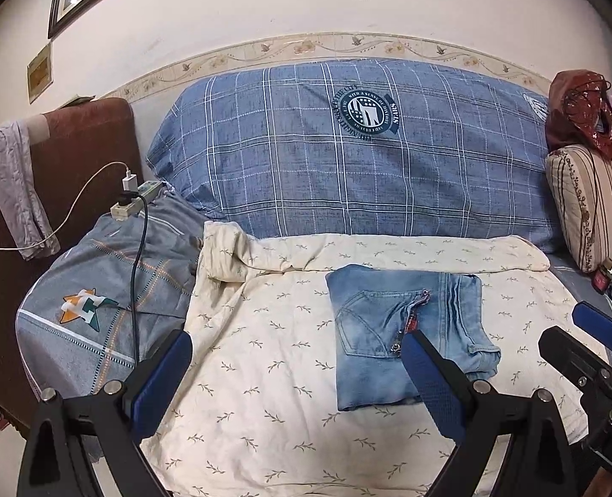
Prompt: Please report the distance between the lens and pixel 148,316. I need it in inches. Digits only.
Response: 13.5

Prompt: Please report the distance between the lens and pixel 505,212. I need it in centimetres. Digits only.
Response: 52.0

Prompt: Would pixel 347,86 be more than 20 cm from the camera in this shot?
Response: Yes

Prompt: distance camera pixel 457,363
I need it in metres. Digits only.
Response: 0.225

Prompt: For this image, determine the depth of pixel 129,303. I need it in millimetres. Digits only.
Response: 333

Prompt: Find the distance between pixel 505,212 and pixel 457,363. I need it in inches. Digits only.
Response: 19.9

